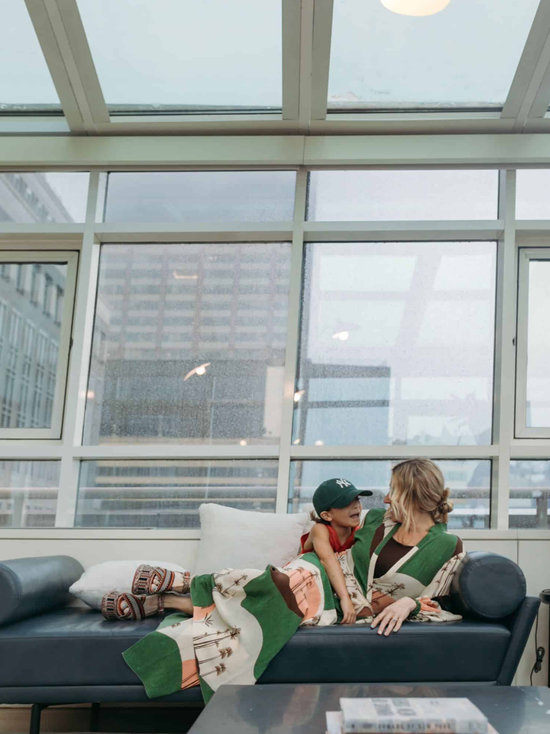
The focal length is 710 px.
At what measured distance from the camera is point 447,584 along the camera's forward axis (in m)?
2.62

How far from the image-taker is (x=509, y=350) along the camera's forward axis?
11.8ft

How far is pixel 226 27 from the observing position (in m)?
3.45

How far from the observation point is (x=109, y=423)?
3771 mm

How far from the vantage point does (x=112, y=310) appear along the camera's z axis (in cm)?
390

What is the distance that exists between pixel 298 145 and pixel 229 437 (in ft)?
5.17

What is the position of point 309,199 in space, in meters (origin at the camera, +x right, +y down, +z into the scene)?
(0.19, -0.91, 3.89)

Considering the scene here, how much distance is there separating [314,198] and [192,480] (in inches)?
64.8

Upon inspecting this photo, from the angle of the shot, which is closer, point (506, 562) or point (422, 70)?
point (506, 562)

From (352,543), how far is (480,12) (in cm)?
247

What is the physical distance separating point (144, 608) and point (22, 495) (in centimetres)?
136

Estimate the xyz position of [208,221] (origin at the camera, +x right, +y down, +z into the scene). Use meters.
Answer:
(-0.36, -0.80, 3.90)

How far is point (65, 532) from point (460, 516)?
1.92 m

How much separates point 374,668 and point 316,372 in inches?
67.6

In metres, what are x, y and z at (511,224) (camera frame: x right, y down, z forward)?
(1.22, -0.73, 3.68)

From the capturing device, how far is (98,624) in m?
2.51

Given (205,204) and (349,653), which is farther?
(205,204)

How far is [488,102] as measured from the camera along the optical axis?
12.1 ft

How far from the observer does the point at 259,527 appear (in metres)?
3.07

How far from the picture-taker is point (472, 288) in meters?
3.81

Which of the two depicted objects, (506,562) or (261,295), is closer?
(506,562)
